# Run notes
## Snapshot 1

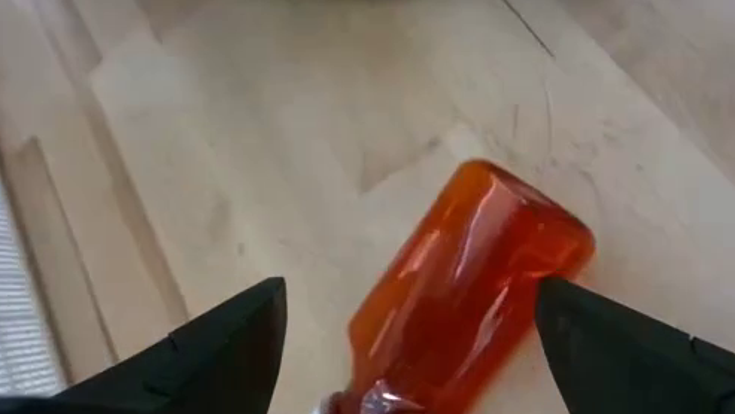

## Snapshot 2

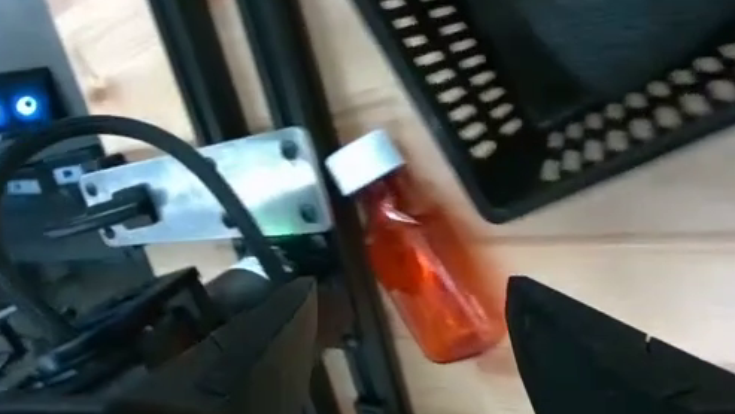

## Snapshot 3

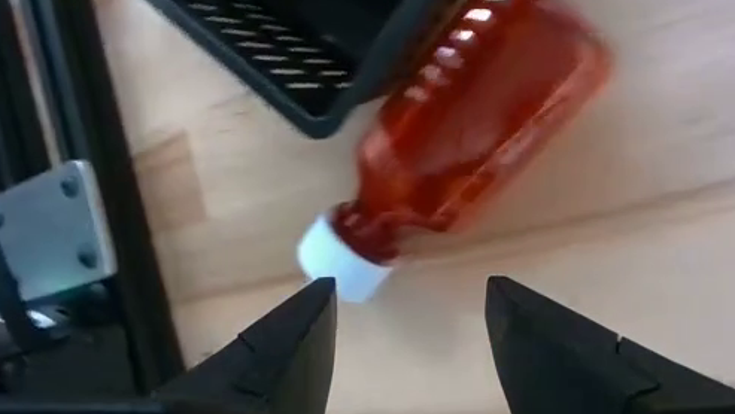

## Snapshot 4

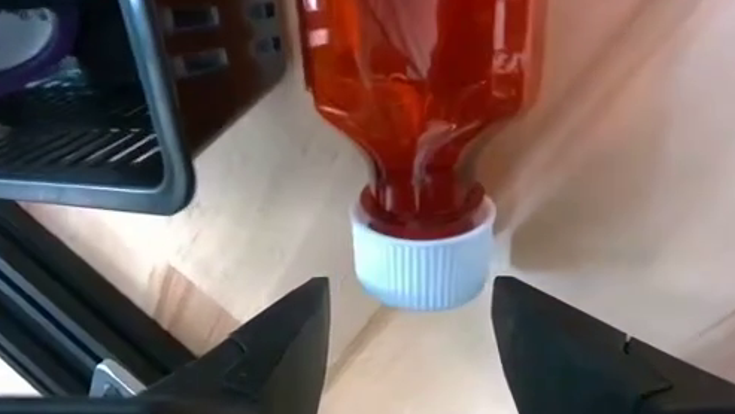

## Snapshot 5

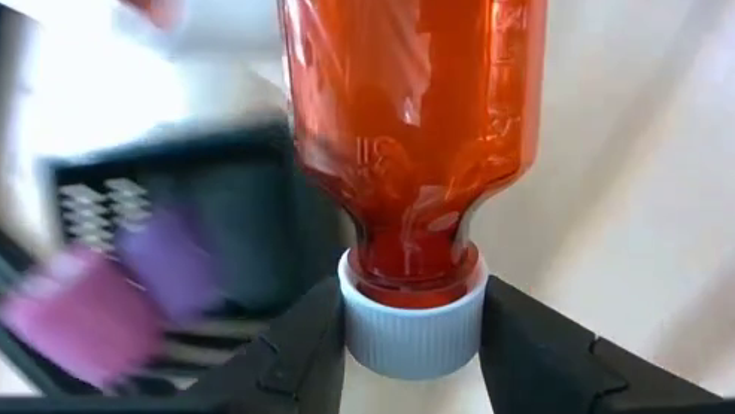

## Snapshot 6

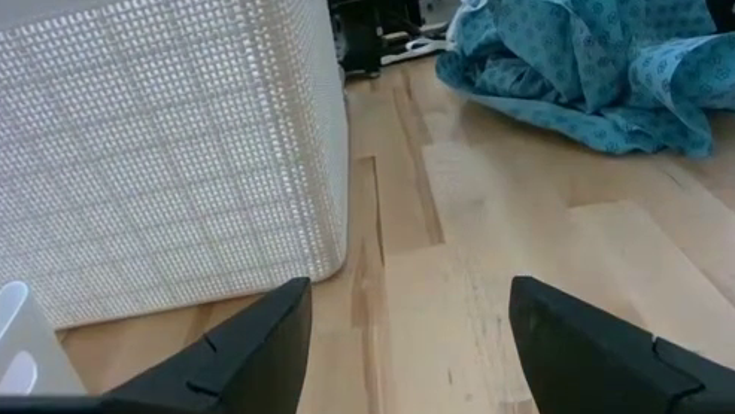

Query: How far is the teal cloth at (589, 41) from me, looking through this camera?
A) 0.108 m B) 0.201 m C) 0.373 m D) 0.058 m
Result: C
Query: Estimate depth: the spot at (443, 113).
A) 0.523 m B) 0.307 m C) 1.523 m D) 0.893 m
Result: A
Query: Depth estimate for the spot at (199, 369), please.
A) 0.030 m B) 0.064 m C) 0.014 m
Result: B
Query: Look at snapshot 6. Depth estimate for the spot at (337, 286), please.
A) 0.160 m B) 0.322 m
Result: B
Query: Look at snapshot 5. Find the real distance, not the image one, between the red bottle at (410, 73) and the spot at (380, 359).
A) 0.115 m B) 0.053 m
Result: B
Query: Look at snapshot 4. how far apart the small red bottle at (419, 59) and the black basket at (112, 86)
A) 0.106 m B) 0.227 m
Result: A
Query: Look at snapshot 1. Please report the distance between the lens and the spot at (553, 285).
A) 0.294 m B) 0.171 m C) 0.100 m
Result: C
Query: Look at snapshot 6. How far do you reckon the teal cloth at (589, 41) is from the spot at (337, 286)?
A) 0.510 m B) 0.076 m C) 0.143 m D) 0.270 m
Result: D
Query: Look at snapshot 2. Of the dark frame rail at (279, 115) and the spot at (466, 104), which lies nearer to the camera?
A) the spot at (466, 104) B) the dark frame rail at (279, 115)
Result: A
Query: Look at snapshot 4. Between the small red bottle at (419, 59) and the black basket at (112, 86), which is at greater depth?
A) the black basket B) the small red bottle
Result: A
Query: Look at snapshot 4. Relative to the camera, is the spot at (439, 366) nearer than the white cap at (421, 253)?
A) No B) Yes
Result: A
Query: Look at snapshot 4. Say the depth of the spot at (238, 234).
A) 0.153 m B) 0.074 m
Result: A
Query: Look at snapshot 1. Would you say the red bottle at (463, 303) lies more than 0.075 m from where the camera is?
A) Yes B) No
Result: A
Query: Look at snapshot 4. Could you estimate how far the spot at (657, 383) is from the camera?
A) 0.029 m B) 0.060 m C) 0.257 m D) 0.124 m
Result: B
